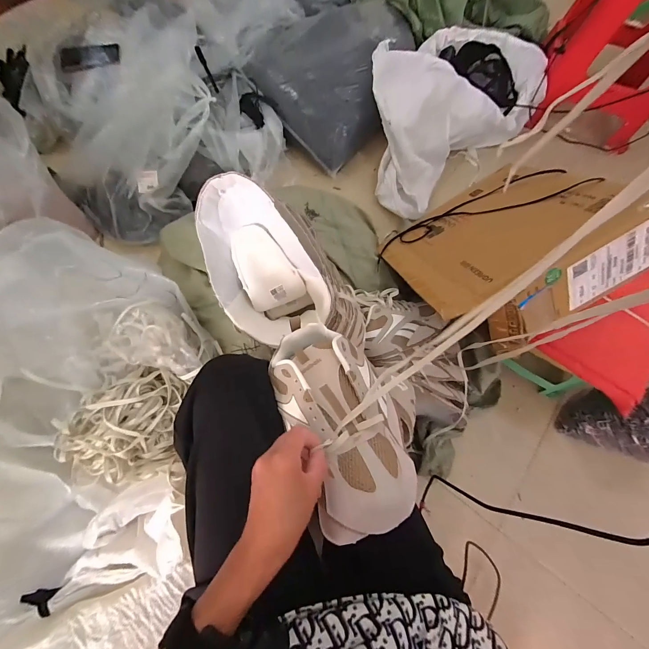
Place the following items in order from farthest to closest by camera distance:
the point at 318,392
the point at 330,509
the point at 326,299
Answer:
the point at 326,299
the point at 318,392
the point at 330,509

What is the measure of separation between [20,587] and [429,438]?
852 millimetres

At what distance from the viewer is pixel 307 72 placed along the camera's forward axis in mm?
1005

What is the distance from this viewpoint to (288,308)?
1.805 feet

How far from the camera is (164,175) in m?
0.856

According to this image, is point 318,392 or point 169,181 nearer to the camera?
point 318,392

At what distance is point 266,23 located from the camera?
0.987 meters

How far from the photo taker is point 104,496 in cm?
56.2

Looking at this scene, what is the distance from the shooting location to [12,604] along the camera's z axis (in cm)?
58.3

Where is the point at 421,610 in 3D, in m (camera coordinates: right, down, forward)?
(0.099, 0.292, 0.315)

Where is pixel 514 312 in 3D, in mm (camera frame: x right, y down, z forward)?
(327, -20, 533)

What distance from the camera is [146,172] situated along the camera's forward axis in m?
0.837

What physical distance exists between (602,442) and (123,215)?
1288 millimetres

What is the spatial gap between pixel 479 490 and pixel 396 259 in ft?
1.868

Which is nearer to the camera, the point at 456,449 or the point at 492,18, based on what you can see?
the point at 456,449

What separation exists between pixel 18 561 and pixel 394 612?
0.744m

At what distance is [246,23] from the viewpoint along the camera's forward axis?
975mm

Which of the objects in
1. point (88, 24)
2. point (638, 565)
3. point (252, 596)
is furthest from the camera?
point (88, 24)

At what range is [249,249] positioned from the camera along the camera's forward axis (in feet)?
1.525

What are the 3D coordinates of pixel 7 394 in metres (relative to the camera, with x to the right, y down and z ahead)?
(-0.563, 0.124, 0.549)

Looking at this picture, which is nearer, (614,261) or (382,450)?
(382,450)

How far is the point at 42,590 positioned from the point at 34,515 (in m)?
0.147

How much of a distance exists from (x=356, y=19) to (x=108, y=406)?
133.8 cm
